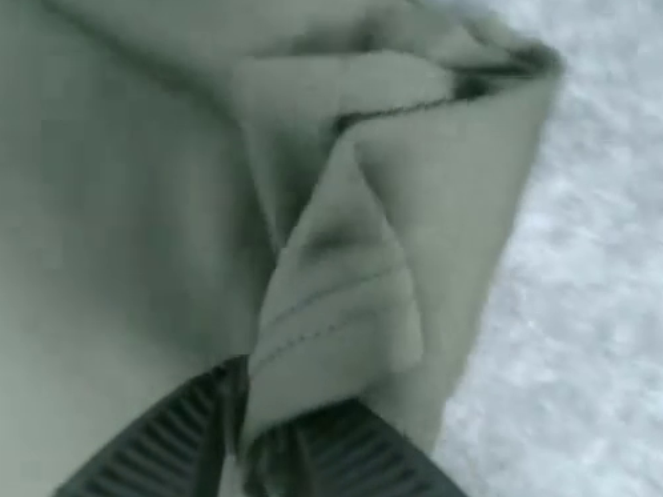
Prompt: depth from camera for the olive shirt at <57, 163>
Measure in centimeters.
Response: 13.9 centimeters.

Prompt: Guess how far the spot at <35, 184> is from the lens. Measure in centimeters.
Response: 14.0 centimeters.

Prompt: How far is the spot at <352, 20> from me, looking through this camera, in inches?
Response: 5.0 inches.

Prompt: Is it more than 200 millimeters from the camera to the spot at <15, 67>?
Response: No.

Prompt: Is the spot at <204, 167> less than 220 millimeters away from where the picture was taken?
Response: Yes.

